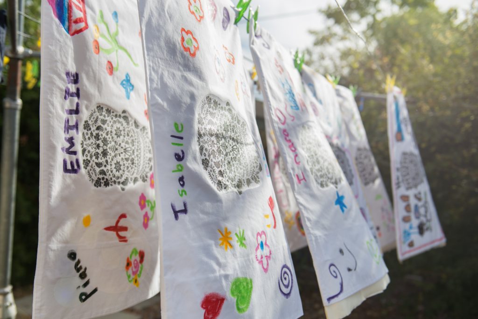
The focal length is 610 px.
Checking the surface at 146,174 against the hanging white cloth at 410,185, the one with less depth is the surface at 146,174.
The surface at 214,194 and the hanging white cloth at 410,185 are 1.32 m apart.
The surface at 330,247 has a depth from the camera of 1.61 m.
